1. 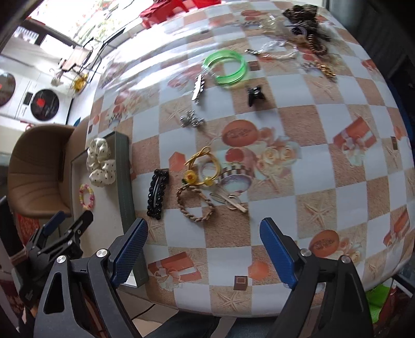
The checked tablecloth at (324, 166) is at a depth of 17 cm.
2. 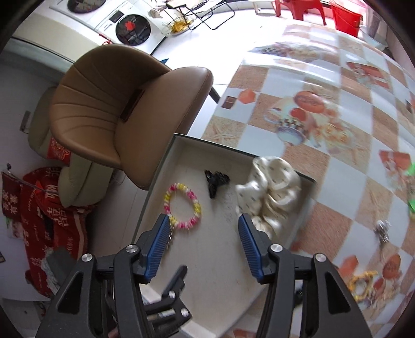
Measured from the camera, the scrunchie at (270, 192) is 16 cm away.
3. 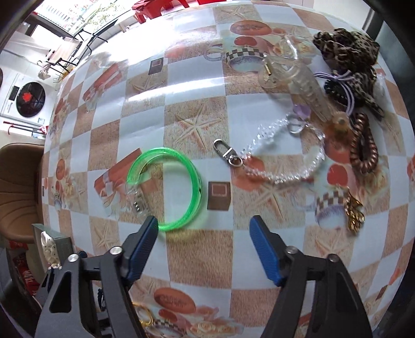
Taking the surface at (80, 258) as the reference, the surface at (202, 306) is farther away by 7 cm.
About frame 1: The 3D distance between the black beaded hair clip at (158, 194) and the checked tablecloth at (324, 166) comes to 25 cm.
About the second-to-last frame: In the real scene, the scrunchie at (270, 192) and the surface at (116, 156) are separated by 63 cm, point to point.
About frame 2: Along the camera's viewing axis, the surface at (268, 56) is 22 cm out.
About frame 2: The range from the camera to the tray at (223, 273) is 20 cm.
